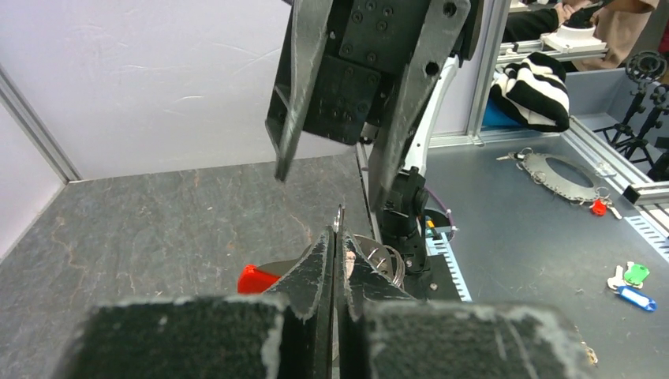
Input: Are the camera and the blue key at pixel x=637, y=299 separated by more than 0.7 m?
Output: No.
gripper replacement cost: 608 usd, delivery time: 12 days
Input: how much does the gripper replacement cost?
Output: 608 usd
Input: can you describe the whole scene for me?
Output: a dark gripper fills the bottom of the view, and another robot arm hangs down from the top over a grey work area with pale walls. something red and some metal rings sit just past the gripper, while a curved metal piece and some tagged keys lie on the right. there's a striped knitted item and part of a person in the background.
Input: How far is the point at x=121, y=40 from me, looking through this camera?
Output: About 0.667 m.
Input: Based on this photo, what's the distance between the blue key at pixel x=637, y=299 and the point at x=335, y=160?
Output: About 0.600 m.
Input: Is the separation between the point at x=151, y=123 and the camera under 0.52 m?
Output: No.
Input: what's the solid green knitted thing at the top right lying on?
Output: it's actually black and white striped, not green, and it's resting by the metal frame at the edge of the grey surface.
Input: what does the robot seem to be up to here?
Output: it looks like a robot arm is working with keys and a ring-shaped metal piece, though the exact step isn't clear.
